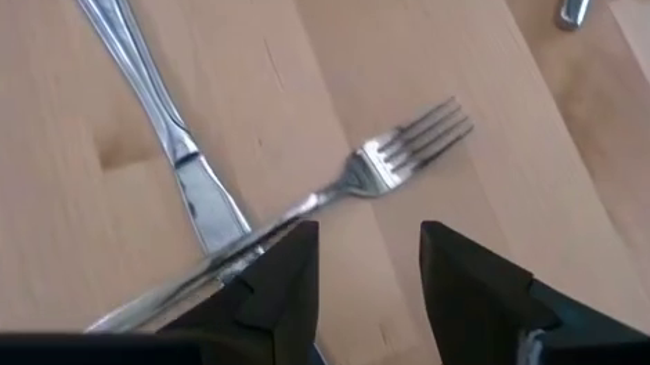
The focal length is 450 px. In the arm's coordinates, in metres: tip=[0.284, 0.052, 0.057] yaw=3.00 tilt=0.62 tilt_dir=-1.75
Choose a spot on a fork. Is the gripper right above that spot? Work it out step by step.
Fork: at (346, 184)
Going straight down, the gripper lands at: (352, 261)
Error right in the picture ≈ -0.002 m
Error up in the picture ≈ 0.030 m
Picture right, in the arm's axes = (cos(yaw), sin(yaw)) = (cos(3.00), sin(3.00)) = (-0.990, 0.141)
Picture up, in the arm's axes = (-sin(yaw), cos(yaw)) = (-0.141, -0.990)
Move = error right × picture right + error up × picture up = -0.002 × (-0.990, 0.141) + 0.030 × (-0.141, -0.990) = (-0.002, -0.030) m
Goal = tip + move = (0.284, 0.052) + (-0.002, -0.030) = (0.282, 0.022) m
Length of the move = √((-0.002)² + (-0.030)²) = 0.030 m
Lined up (within 0.02 m)? 0.030 ≥ 0.02, so no
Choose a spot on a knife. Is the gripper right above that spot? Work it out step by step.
Knife: at (159, 129)
Going straight down, the gripper lands at: (352, 261)
Error right in the picture ≈ -0.076 m
Error up in the picture ≈ 0.050 m
Picture right, in the arm's axes = (cos(yaw), sin(yaw)) = (cos(3.00), sin(3.00)) = (-0.990, 0.141)
Picture up, in the arm's axes = (-sin(yaw), cos(yaw)) = (-0.141, -0.990)
Move = error right × picture right + error up × picture up = -0.076 × (-0.990, 0.141) + 0.050 × (-0.141, -0.990) = (0.068, -0.060) m
Goal = tip + move = (0.284, 0.052) + (0.068, -0.060) = (0.352, -0.008) m
Length of the move = √(0.068² + (-0.060)²) = 0.091 m
Lined up (within 0.02 m)? 0.091 ≥ 0.02, so no
